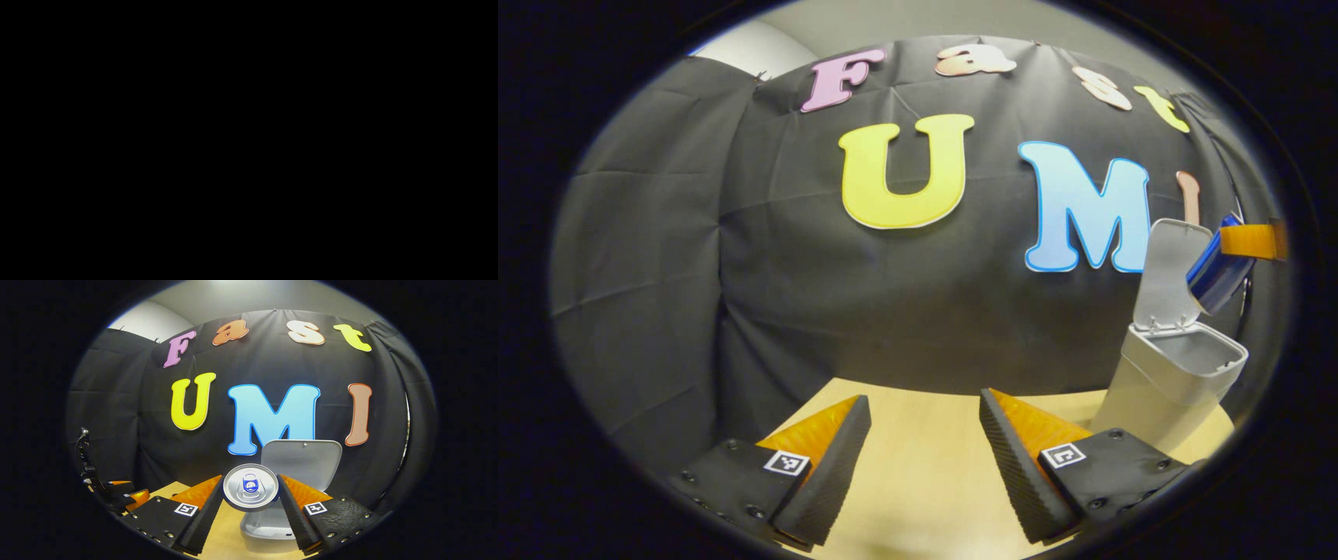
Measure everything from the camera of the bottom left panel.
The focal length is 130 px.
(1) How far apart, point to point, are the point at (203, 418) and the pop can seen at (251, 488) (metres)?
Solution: About 0.444 m.
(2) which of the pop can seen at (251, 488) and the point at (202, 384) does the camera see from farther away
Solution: The point at (202, 384).
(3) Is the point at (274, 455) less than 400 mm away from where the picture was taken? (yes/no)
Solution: Yes.
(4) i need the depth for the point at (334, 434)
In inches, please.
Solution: About 15.3 in.
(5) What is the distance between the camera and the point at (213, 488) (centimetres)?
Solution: About 10.9 cm.
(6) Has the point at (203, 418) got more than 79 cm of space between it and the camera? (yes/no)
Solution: No.
